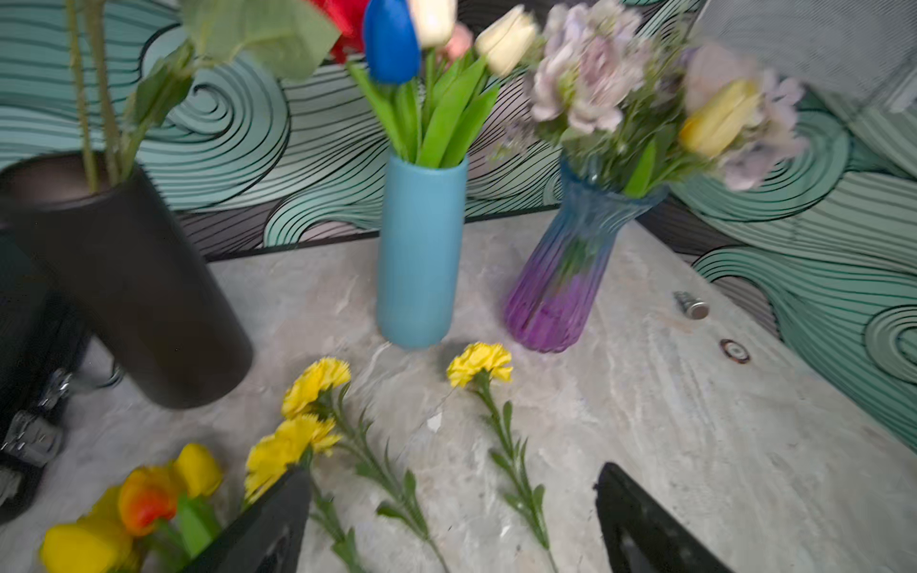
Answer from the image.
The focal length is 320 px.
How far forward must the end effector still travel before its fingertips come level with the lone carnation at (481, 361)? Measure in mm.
224 mm.
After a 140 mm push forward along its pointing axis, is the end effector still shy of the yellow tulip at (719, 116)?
Yes.
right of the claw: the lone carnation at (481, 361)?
Yes.
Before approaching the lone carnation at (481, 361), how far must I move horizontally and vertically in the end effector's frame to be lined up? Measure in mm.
Right: 32 mm and down: 137 mm.
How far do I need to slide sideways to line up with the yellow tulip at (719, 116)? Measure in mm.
Right: 179 mm.
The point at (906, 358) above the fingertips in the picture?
Yes.
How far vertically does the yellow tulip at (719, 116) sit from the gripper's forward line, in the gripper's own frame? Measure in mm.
Up: 90 mm.
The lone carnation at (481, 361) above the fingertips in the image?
Yes.
